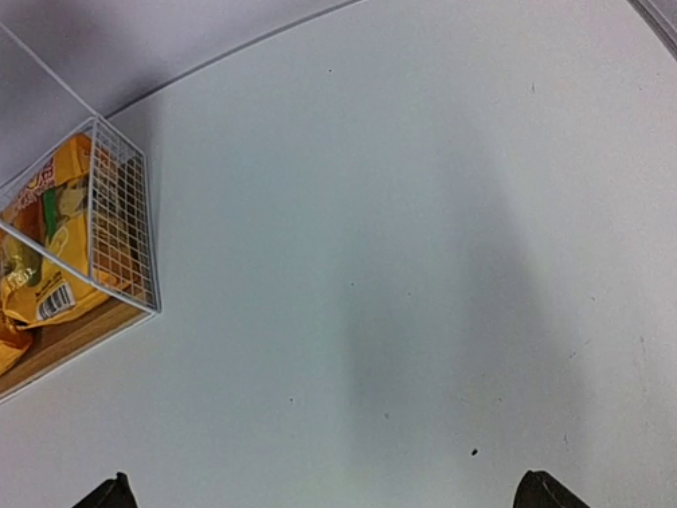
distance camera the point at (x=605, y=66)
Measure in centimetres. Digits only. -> 31.7
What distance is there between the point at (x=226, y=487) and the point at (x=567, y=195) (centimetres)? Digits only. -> 30.9
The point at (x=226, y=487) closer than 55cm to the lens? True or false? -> True.
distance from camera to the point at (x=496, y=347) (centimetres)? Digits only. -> 26.6
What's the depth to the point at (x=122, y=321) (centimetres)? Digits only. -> 36.6
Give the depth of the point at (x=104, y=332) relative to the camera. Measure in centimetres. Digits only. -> 37.0
